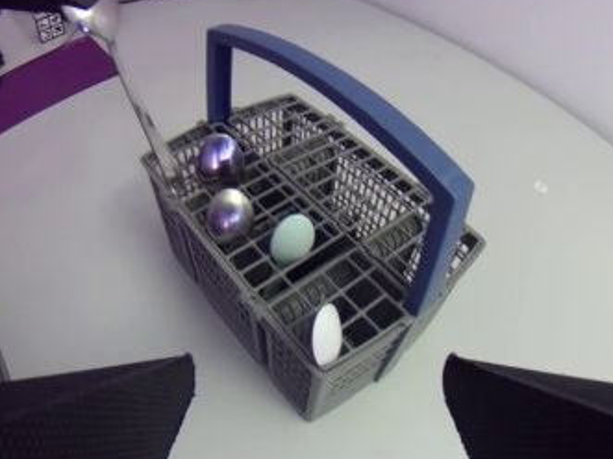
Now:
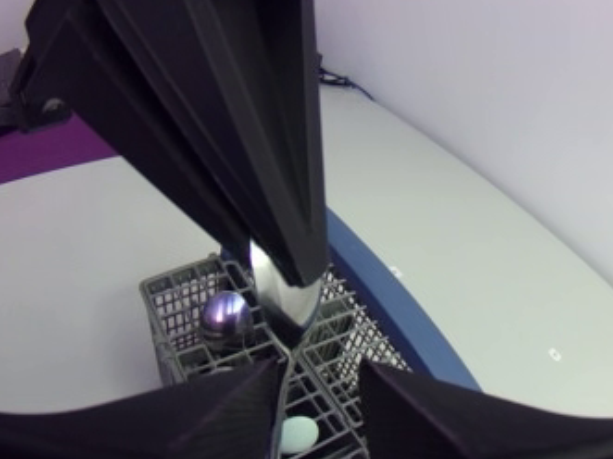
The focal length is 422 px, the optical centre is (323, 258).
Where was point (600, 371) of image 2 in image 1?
[587, 201]
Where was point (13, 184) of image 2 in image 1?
[3, 133]
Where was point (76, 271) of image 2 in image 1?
[78, 184]
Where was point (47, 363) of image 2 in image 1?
[65, 267]
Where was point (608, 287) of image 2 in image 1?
[586, 130]
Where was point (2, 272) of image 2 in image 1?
[10, 206]
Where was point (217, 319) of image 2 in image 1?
[213, 166]
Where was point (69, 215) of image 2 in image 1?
[61, 142]
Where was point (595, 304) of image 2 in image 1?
[574, 144]
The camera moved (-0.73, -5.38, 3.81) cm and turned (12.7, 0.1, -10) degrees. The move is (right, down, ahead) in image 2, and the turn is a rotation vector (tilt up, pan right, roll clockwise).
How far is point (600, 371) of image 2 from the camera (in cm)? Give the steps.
In image 1: (587, 201)
Lens distortion: too large to triangulate
Depth by eye ≈ 46.0 cm
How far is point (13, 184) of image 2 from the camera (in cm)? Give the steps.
In image 1: (3, 133)
Lens distortion: too large to triangulate
Depth by eye ≈ 49.0 cm
